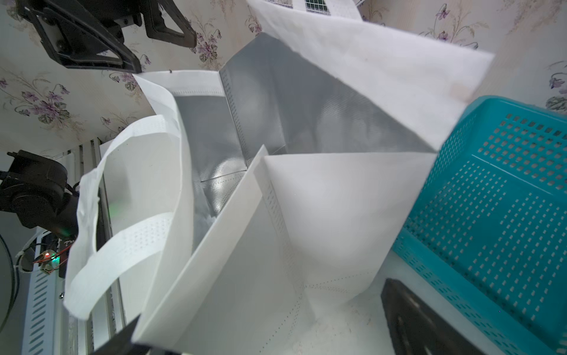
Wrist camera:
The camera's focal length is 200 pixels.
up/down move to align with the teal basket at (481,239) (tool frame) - 13.7 centimeters down
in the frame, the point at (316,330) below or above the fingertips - Below
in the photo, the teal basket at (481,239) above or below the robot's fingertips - Above
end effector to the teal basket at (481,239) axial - 18.0 centimeters
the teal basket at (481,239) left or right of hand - Right
